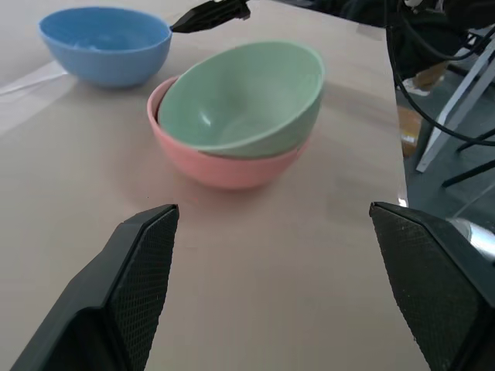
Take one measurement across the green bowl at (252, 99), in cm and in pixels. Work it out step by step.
Actual size ≈ 12.5 cm
Opposite edges: (163, 99), (320, 99)
Size in pixels = 320 - 163 = 157 px
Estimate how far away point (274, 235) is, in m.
0.23
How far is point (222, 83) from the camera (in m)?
0.28
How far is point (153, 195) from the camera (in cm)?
23.9
